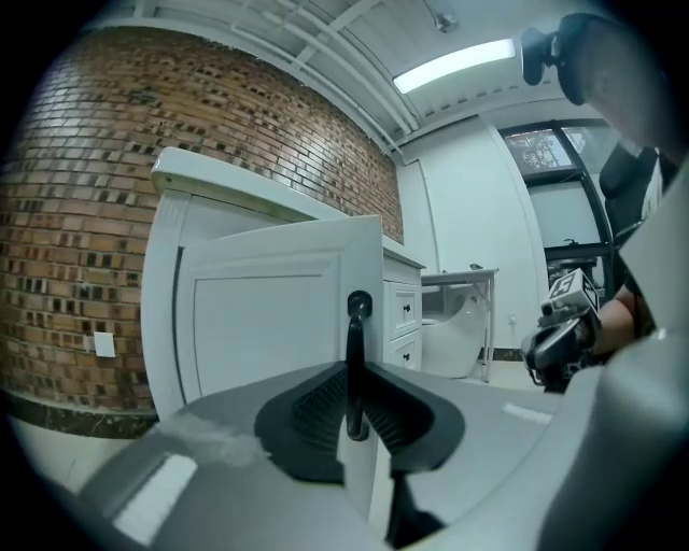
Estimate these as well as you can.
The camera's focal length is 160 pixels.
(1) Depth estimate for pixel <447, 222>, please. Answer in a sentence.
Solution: Measured from the camera, pixel <447, 222> is 1.56m away.
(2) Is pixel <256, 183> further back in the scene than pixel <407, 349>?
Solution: no
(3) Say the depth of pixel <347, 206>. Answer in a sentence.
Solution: The estimated depth of pixel <347, 206> from the camera is 1.15m.
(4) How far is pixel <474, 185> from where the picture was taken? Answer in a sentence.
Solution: Pixel <474, 185> lies at roughly 1.35m from the camera.
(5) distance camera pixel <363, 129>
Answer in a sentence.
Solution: The camera depth at pixel <363, 129> is 1.52m.
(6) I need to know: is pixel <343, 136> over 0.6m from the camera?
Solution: yes
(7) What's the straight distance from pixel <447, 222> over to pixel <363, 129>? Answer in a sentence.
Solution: Going straight from pixel <447, 222> to pixel <363, 129> covers 1.46m.
